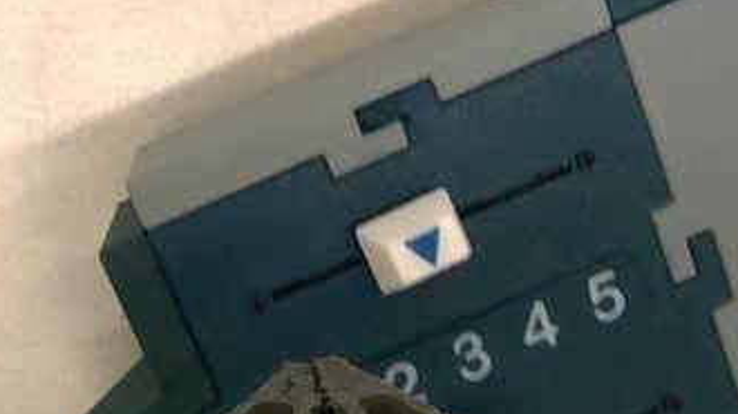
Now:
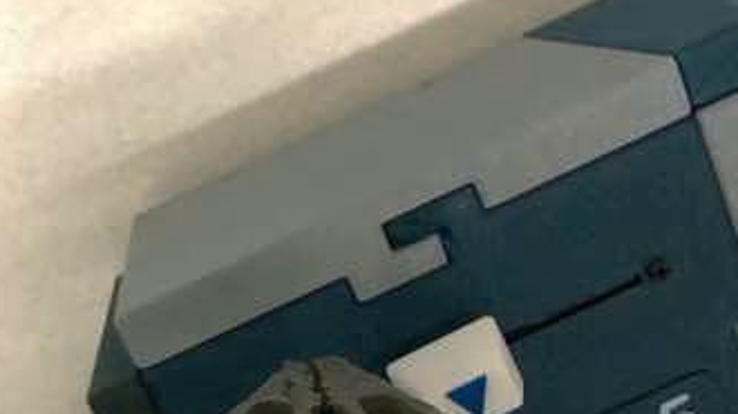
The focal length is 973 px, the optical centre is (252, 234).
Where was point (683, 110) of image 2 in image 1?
[605, 25]
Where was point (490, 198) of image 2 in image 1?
[445, 91]
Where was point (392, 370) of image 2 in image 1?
[360, 232]
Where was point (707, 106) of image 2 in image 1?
[625, 22]
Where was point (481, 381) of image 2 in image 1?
[434, 234]
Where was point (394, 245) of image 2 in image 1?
[364, 128]
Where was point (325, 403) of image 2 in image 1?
on the gripper
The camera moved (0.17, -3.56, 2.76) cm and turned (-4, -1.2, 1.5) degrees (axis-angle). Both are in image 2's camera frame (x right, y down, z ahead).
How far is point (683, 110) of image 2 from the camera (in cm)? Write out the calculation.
Match in image 1: (605, 25)
Lens distortion: small
With the camera's turn undone = (605, 25) rotated by (4, 1.2, -1.5) degrees = (628, -59)
Disparity in y = -59 - 110 = -169 px
Pixels from centre = -59 - 234 = -293 px
Depth = (focal length * move down - pixels from centre * move ahead) / disparity = (973 * (-3.56) - (-293) * 2.76) / (-169) = (-3463.88 - (-808.68)) / (-169) = -2655.2 / (-169) = 15.7 cm
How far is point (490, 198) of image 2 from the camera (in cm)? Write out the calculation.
Match in image 1: (445, 91)
Lens distortion: small
With the camera's turn undone = (445, 91) rotated by (4, 1.2, -1.5) degrees = (464, 15)
Disparity in y = 15 - 198 = -183 px
Pixels from centre = 15 - 234 = -219 px
Depth = (focal length * move down - pixels from centre * move ahead) / disparity = (973 * (-3.56) - (-219) * 2.76) / (-183) = (-3463.88 - (-604.44)) / (-183) = -2859.44 / (-183) = 15.6 cm
